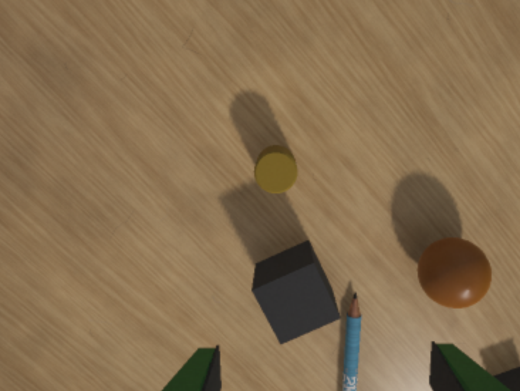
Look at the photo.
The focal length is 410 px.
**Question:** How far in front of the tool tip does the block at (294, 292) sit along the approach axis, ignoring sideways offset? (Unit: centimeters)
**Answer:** roughly 9.2 centimetres

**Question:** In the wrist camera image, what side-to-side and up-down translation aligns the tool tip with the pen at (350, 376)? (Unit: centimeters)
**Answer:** right 2.7 centimetres, then down 9.0 centimetres

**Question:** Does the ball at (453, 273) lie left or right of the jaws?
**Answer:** right

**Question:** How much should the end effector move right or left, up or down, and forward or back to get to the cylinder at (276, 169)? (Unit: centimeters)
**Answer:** left 2.0 centimetres, then up 5.4 centimetres, then forward 9.9 centimetres

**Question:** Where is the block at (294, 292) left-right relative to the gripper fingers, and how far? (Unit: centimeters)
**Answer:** left 1.0 centimetres

